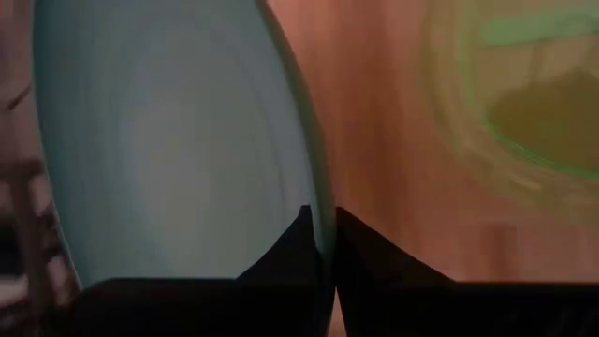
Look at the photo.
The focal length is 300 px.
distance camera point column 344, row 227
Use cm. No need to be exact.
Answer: 9
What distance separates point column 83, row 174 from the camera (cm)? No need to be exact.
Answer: 20
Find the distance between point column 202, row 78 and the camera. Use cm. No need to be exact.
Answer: 14
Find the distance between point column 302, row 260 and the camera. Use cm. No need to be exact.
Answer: 7
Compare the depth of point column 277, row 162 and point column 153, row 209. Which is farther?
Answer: point column 153, row 209
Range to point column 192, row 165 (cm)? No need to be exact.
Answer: 16
